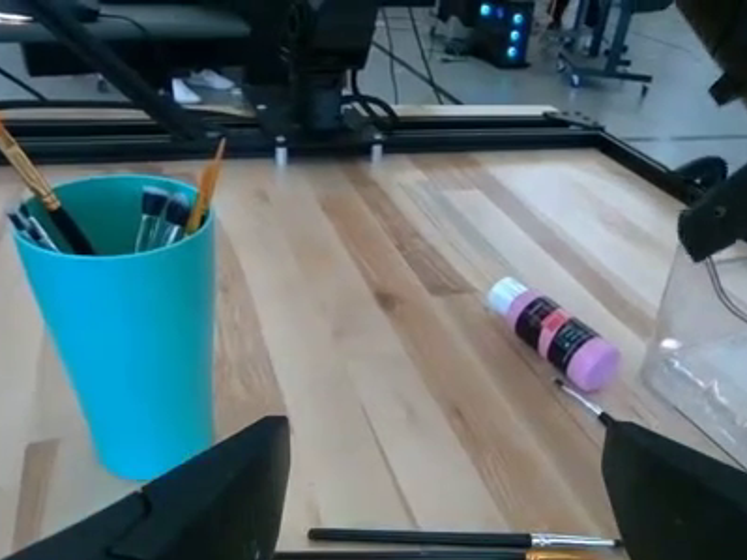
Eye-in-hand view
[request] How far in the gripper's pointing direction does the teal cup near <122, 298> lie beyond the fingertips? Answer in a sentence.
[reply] The approach-axis offset between the TCP and the teal cup near <122, 298> is 5.0 in.
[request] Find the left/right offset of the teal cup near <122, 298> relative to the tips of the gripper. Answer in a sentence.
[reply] The sideways correction needed to align the end effector with the teal cup near <122, 298> is 4.5 in to the left.
